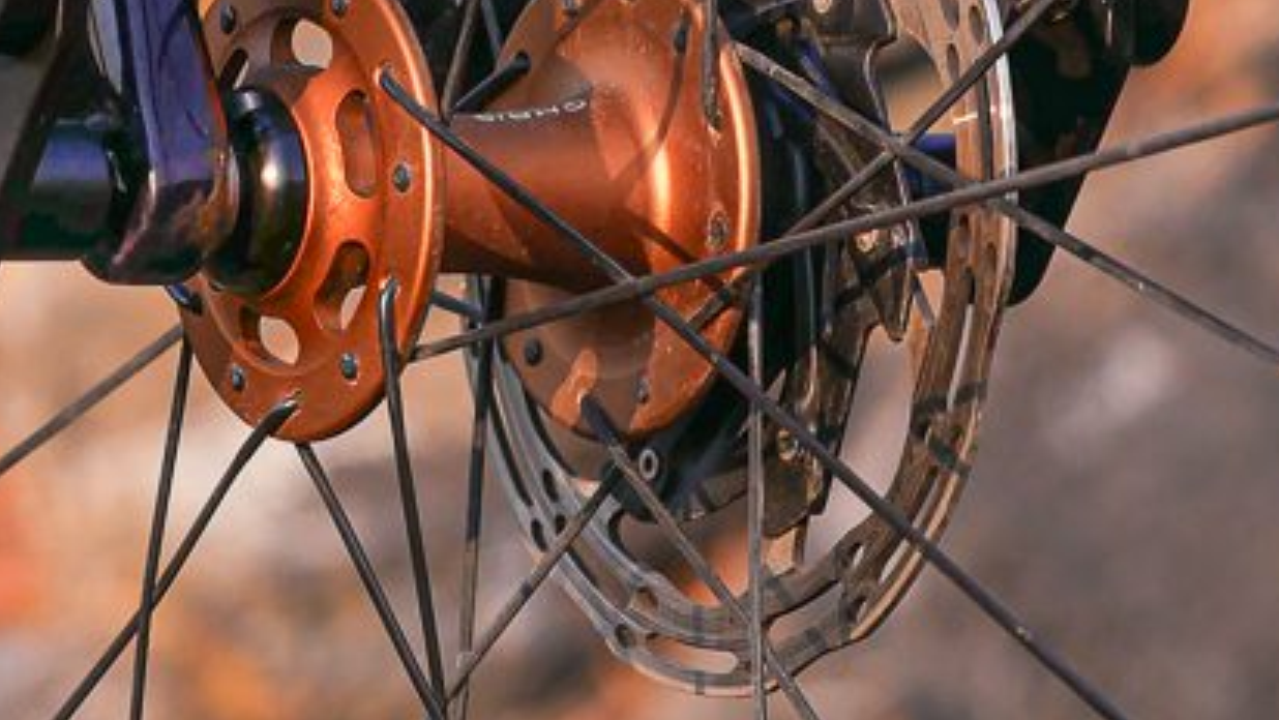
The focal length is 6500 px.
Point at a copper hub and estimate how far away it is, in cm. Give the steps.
Pixel: (488, 190)
Opposite edges: (197, 287), (755, 169)
Size in the image = sqrt((755 - 197)^2 + (287 - 169)^2) = 570 px
Actual size: about 9.4 cm
Distance = focal length * actual size / size in the image = 6500 * 9.4 / 570 = 107.2 cm
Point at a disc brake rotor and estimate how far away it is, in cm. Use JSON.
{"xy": [824, 162], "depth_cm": 105.8}
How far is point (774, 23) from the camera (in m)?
1.06
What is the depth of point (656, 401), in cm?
106.9
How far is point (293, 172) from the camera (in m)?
1.08
